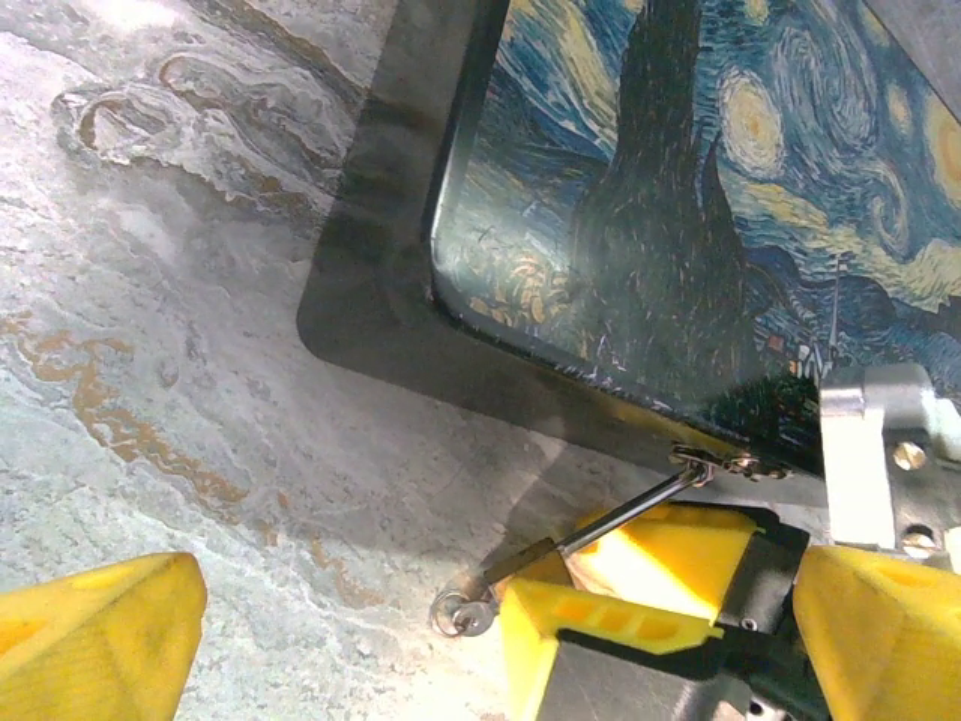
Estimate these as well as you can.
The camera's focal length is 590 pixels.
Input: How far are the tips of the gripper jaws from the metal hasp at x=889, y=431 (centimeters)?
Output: 9.5 centimetres
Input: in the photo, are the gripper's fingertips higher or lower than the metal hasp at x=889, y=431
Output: lower
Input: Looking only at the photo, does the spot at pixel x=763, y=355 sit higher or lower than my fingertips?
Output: higher
